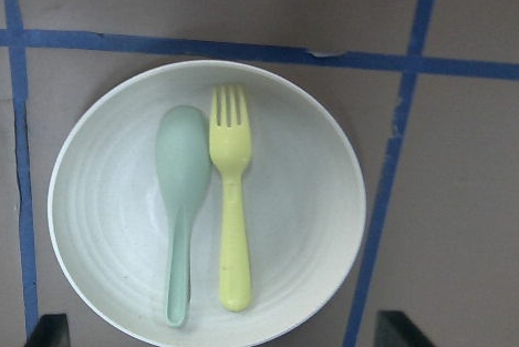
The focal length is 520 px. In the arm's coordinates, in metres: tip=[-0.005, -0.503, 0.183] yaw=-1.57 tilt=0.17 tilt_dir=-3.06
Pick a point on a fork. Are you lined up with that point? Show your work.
Fork: at (230, 131)
Going straight down, the gripper lands at: (203, 157)
Error right in the image ~ 0.017 m
Error up in the image ~ 0.017 m
Image right, in the arm's axes = (cos(yaw), sin(yaw)) = (cos(-1.57), sin(-1.57)) = (0.001, -1.000)
Image up, in the arm's axes = (-sin(yaw), cos(yaw)) = (1.000, 0.001)
Move = error right * image right + error up * image up = 0.017 * (0.001, -1.000) + 0.017 * (1.000, 0.001) = (0.017, -0.017) m
Goal = tip + move = (-0.005, -0.503) + (0.017, -0.017) = (0.012, -0.520) m
Distance to move = sqrt(0.017**2 + (-0.017)**2) = 0.024 m
Lined up (within 0.02 m)? 0.024 >= 0.02, so no
